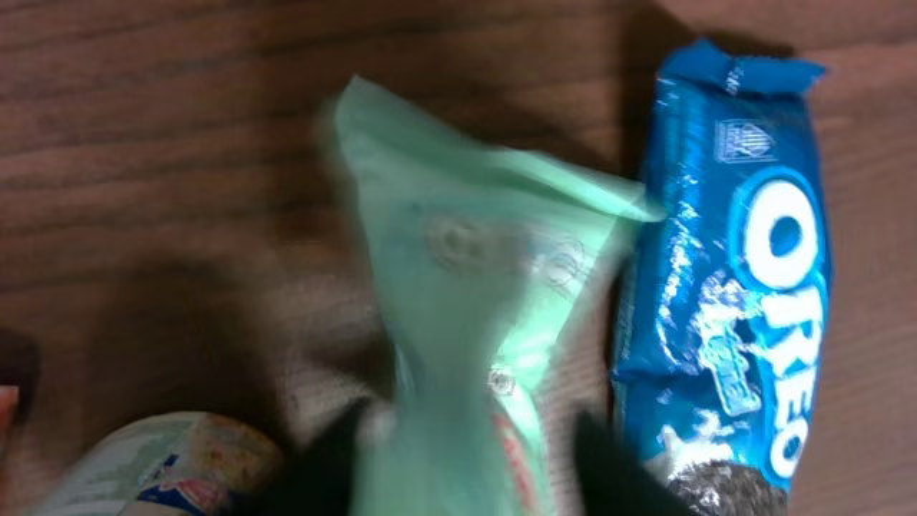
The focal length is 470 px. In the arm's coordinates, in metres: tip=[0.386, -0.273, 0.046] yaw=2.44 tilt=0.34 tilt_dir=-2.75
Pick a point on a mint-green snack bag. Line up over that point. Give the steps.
Mint-green snack bag: at (474, 273)
Going straight down, the gripper lands at: (438, 361)
Error right in the image ≈ 0.011 m
Error up in the image ≈ 0.025 m
Image right, in the arm's axes = (cos(yaw), sin(yaw)) = (cos(2.44), sin(2.44)) = (-0.764, 0.645)
Image up, in the arm's axes = (-sin(yaw), cos(yaw)) = (-0.645, -0.764)
Move = error right · image right + error up · image up = 0.011 · (-0.764, 0.645) + 0.025 · (-0.645, -0.764) = (-0.025, -0.012) m
Goal = tip + move = (0.386, -0.273) + (-0.025, -0.012) = (0.361, -0.285) m
Distance to move = √((-0.025)² + (-0.012)²) = 0.028 m
Already lined up (within 0.02 m)? 0.028 ≥ 0.02, so no
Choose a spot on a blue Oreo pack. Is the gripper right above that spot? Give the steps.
Blue Oreo pack: at (745, 287)
Going straight down, the gripper lands at: (438, 361)
Error right in the image ≈ 0.084 m
Error up in the image ≈ 0.021 m
Image right, in the arm's axes = (cos(yaw), sin(yaw)) = (cos(2.44), sin(2.44)) = (-0.764, 0.645)
Image up, in the arm's axes = (-sin(yaw), cos(yaw)) = (-0.645, -0.764)
Move = error right · image right + error up · image up = 0.084 · (-0.764, 0.645) + 0.021 · (-0.645, -0.764) = (-0.078, 0.038) m
Goal = tip + move = (0.386, -0.273) + (-0.078, 0.038) = (0.308, -0.235) m
Distance to move = √((-0.078)² + 0.038²) = 0.087 m
Lined up (within 0.02 m)? 0.087 ≥ 0.02, so no
